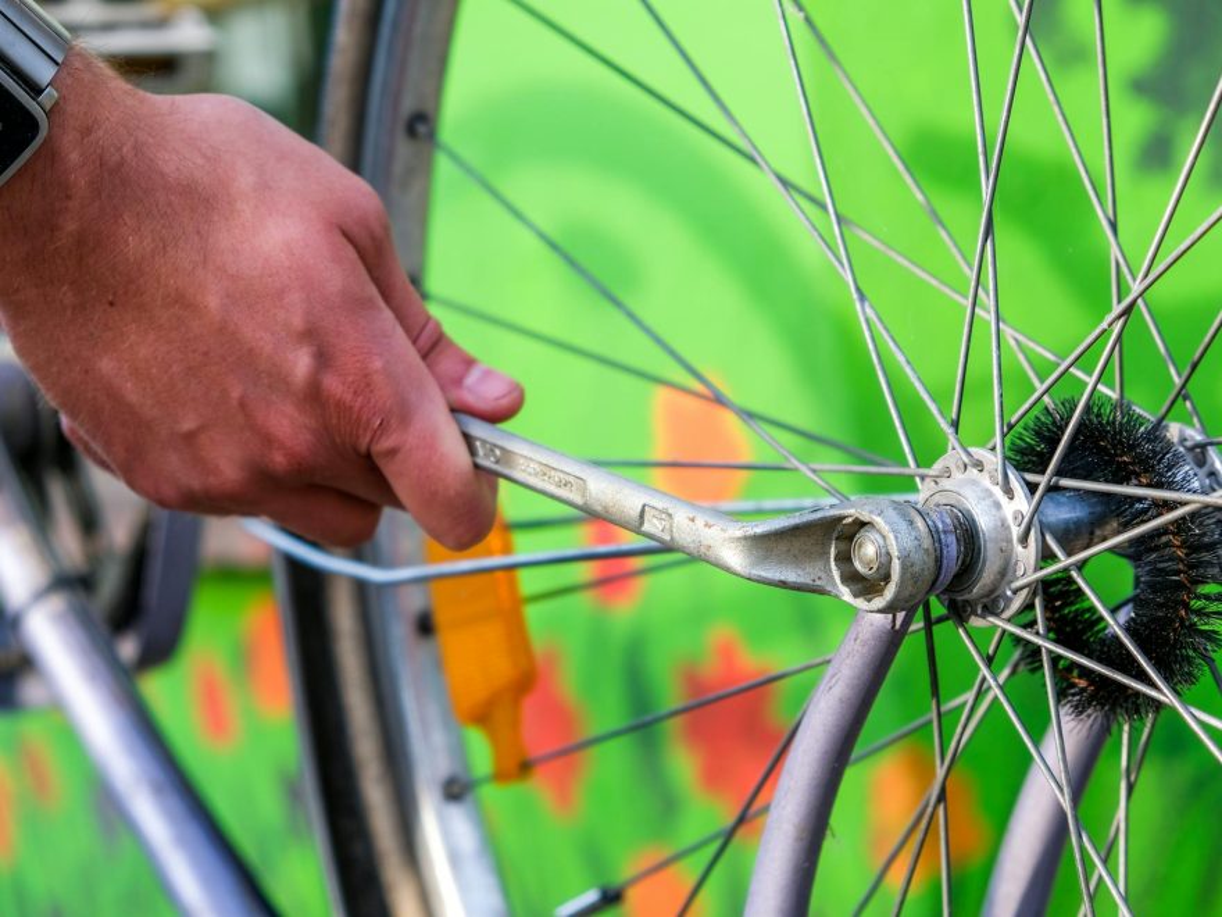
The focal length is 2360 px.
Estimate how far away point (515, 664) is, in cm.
72.3
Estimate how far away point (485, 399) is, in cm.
57.0
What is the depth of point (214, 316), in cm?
53.7
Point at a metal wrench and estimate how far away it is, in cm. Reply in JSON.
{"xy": [738, 548], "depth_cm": 49.9}
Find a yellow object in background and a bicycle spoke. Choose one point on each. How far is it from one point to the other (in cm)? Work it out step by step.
Yellow object in background: at (486, 648), depth ≈ 72.3 cm
Bicycle spoke: at (638, 374), depth ≈ 68.4 cm
Difference in the image plane ≈ 9.4 cm
Depth difference = 72.3 - 68.4 = 3.9 cm
Distance = √(difference in the image plane² + depth difference²) = √(9.4² + 3.9²) = 10.2 cm
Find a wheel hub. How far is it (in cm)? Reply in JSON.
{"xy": [981, 534], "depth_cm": 50.7}
